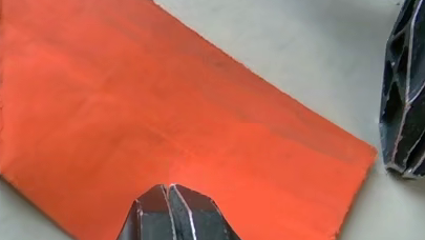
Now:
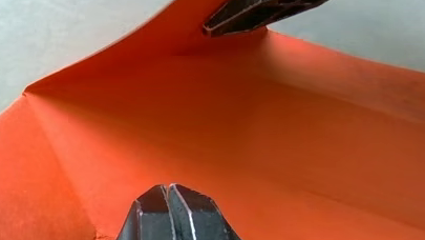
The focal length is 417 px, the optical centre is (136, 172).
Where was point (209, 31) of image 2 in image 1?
moved
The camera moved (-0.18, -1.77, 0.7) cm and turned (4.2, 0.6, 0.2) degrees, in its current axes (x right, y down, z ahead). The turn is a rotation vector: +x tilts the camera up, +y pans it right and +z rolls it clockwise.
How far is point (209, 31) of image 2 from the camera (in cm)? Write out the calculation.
Match in image 1: it moved, so can't triangulate
Estimated depth ≈ 13.0 cm
